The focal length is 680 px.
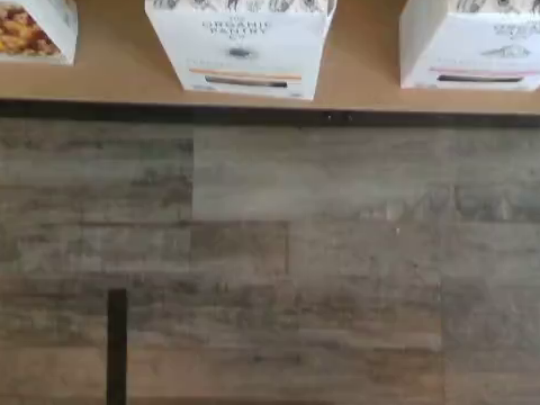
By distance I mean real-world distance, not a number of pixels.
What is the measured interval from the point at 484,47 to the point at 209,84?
232 mm

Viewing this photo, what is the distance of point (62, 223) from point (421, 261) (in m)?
0.36

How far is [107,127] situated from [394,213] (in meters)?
0.30

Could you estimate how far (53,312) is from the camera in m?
0.67

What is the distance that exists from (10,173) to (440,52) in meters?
0.44

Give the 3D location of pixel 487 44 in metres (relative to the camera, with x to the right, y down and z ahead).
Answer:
(0.158, -0.114, 0.493)

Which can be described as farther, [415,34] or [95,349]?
[95,349]

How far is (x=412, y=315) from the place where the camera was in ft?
2.17

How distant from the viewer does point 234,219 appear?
2.230 feet

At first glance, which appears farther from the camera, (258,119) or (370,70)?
(258,119)

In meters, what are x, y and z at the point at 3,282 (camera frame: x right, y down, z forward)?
(-0.263, 0.079, 0.675)

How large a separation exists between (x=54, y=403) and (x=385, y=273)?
34.5 centimetres

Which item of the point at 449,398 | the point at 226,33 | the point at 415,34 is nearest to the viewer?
the point at 226,33

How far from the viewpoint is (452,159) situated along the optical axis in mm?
683

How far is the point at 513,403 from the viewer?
64.9 centimetres

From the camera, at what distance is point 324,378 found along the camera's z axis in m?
0.66

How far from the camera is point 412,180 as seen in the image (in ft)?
2.23

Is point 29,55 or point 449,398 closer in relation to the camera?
point 29,55

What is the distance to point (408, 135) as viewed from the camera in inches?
27.06

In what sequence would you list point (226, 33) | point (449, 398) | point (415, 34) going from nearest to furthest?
point (226, 33), point (415, 34), point (449, 398)

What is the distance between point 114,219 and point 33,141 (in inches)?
4.60

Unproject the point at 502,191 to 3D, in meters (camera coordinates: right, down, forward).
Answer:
(0.232, -0.011, 0.677)

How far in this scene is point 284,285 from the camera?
66.9cm
